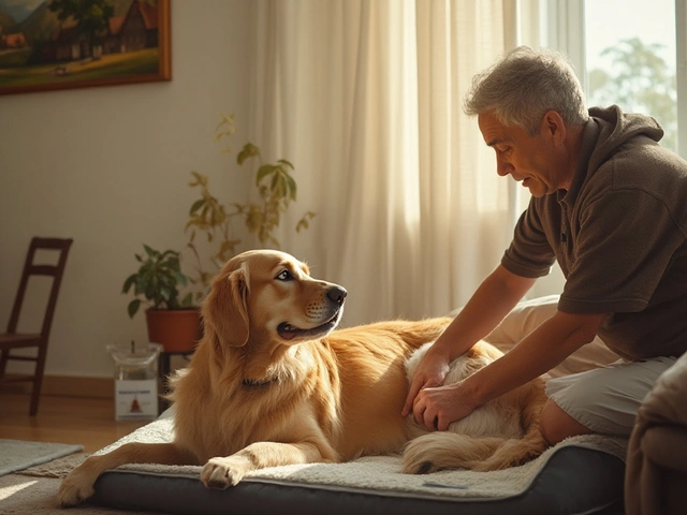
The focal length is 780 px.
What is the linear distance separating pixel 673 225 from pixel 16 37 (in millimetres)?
3870

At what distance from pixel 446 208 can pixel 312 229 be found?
0.68m

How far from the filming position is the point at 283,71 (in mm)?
3695

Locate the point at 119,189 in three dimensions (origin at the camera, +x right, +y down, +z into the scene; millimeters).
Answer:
(-1204, -367, 4211)

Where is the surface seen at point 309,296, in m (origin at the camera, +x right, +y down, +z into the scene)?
(-0.09, 0.10, 1.99)

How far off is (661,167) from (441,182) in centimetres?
173

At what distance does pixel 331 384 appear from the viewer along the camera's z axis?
215 cm

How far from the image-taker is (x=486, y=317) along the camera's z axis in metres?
2.21

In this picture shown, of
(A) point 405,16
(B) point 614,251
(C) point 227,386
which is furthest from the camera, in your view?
(A) point 405,16

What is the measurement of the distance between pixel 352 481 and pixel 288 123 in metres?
2.35

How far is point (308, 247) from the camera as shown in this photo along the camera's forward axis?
147 inches

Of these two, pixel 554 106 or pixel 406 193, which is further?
pixel 406 193

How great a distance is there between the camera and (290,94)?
3705mm

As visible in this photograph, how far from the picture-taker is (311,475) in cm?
171

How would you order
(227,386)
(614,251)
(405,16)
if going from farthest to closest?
1. (405,16)
2. (227,386)
3. (614,251)

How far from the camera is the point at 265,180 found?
3707mm

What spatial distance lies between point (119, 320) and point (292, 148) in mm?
1369

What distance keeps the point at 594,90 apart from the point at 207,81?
6.24 ft

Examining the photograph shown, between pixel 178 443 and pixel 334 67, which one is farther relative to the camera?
pixel 334 67

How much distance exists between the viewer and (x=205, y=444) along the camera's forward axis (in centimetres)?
198

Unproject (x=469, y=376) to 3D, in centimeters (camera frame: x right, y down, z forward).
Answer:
(33, 31, 205)

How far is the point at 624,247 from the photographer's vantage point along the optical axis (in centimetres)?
161
